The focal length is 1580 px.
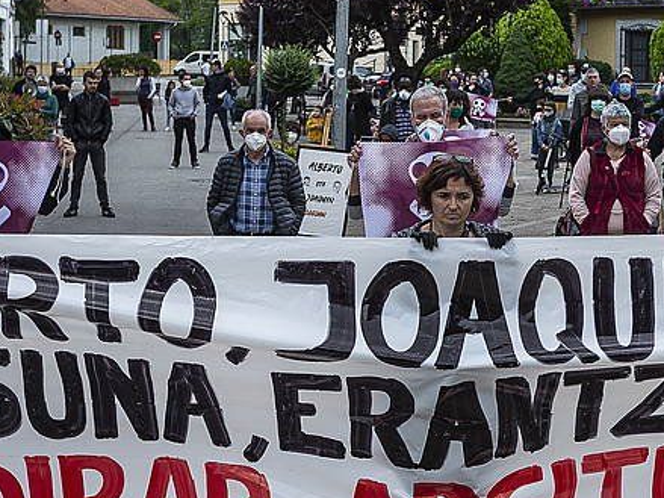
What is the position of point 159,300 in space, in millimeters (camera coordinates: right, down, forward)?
(-647, 192, 5988)

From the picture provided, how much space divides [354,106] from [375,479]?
1976cm

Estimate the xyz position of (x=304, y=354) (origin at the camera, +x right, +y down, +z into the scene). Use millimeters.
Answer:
(-100, 394, 5923)

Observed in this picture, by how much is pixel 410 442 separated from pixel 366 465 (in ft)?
0.60

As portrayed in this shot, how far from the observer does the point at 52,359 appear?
5.94m

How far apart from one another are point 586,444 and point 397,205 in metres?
7.24

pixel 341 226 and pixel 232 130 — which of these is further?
pixel 232 130

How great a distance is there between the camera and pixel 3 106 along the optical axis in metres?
16.2

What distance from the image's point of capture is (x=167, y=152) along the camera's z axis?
3425cm

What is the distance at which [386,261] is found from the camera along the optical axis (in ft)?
19.7

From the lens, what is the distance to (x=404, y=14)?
2826cm

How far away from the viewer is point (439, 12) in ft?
92.4

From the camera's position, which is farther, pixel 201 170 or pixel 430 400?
pixel 201 170

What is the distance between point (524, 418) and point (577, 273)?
24.2 inches

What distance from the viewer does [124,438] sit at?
5871 millimetres

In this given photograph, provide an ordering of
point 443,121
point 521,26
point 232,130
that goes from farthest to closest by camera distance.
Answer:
1. point 521,26
2. point 232,130
3. point 443,121

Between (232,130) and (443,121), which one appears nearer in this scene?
(443,121)

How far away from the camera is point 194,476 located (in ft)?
19.2

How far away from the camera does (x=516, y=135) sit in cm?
3901

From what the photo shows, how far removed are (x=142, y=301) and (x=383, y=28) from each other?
22.2 m

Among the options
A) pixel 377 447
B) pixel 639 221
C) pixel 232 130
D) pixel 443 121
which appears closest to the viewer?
pixel 377 447

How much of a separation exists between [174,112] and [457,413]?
76.8ft

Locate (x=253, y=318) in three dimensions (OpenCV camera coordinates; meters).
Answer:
(-0.29, 0.26, 5.99)
